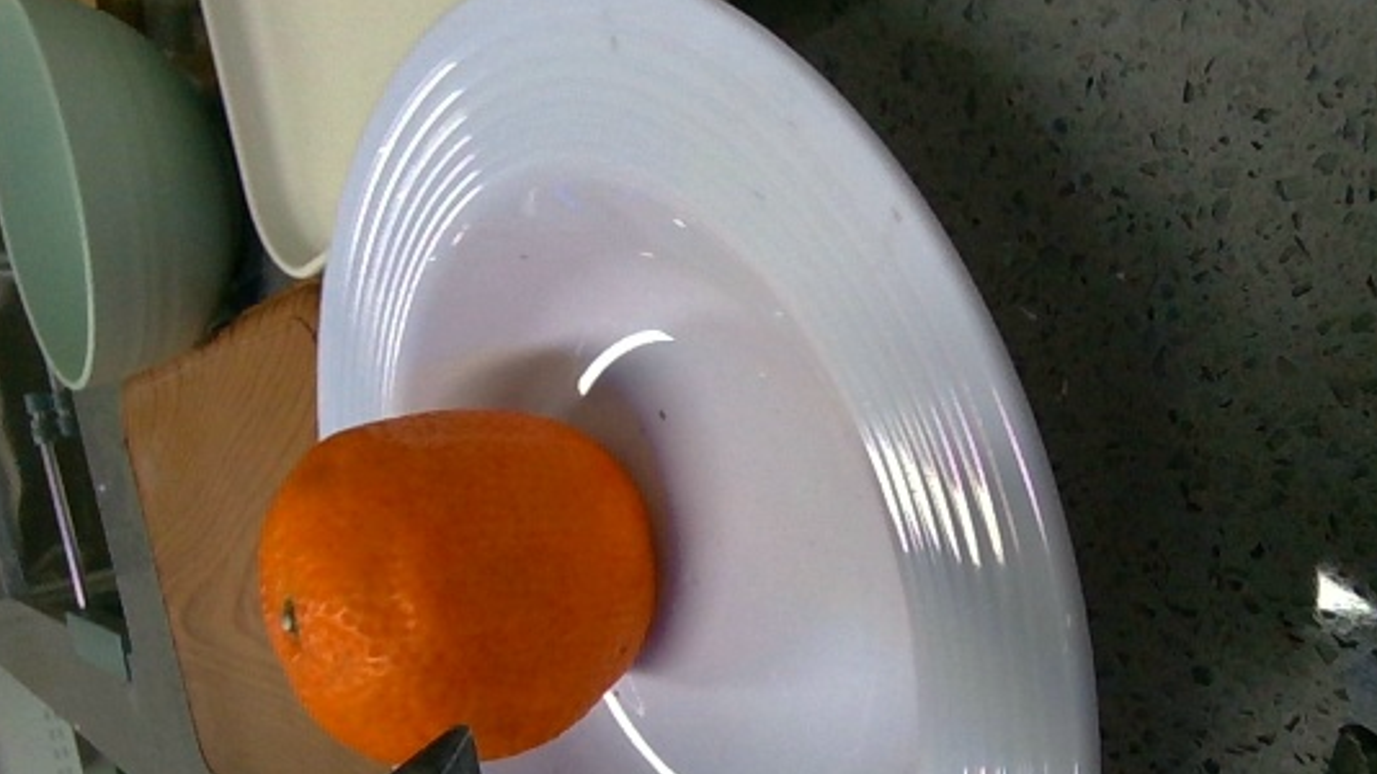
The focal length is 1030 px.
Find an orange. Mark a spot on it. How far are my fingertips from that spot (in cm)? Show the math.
Where the fingertips would meet: pixel (878, 753), depth ≈ 10.0 cm
Orange: pixel (455, 561), depth ≈ 17.2 cm
Ahead = object depth - fingertip depth = 17.2 - 10.0 = 7.2 cm
Right of the fingertips ≈ -6.5 cm
Down from the fingertips ≈ -1.6 cm
Total distance = √(ahead² + right² + down²) = √(7.2² + (-6.5)² + (-1.6)²) = 9.8 cm
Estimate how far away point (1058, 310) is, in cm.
14.4
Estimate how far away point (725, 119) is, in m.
0.133
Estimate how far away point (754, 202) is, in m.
0.135
